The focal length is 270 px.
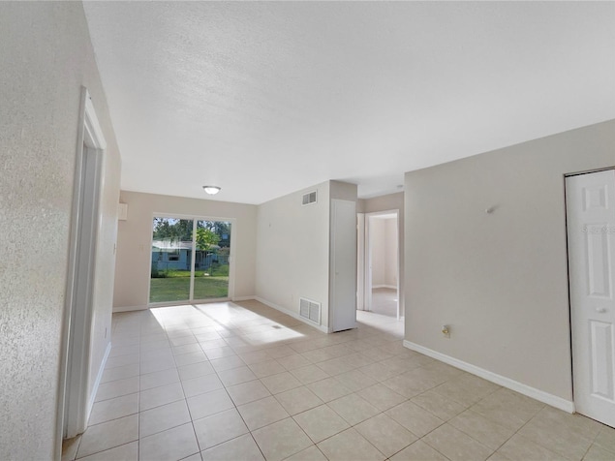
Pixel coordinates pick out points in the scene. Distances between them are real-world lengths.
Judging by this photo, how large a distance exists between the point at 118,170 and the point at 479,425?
4467 millimetres

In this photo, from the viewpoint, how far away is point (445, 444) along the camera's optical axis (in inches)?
76.8

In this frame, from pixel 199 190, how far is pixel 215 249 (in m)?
1.75

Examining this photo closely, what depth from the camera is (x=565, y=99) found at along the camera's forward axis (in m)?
2.01

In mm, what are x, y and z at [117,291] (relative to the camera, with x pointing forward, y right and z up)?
(5512, -3813, -1238)

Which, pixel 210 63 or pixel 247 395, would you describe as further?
pixel 247 395

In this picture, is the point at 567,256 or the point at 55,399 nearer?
the point at 55,399

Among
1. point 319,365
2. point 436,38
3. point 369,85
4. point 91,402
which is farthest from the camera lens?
point 319,365

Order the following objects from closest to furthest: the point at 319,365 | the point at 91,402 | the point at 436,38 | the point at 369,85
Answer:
the point at 436,38
the point at 369,85
the point at 91,402
the point at 319,365

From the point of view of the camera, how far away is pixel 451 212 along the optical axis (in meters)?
3.35

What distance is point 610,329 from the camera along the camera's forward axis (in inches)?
88.3

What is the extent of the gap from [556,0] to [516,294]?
2459 mm

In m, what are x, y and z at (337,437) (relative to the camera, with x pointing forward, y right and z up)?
(2.00, 0.22, -1.51)

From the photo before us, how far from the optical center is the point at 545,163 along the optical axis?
2.62 m

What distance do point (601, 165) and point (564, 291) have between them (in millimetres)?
1123

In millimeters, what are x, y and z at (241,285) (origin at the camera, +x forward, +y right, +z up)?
(6871, -1648, -1374)

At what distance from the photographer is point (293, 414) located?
7.42 ft

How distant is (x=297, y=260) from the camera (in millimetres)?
5328

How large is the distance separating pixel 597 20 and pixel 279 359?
12.2ft

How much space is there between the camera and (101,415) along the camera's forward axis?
220 cm

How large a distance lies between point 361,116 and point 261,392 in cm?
267

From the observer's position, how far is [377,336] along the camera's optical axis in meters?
4.27

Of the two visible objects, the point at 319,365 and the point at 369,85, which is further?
the point at 319,365
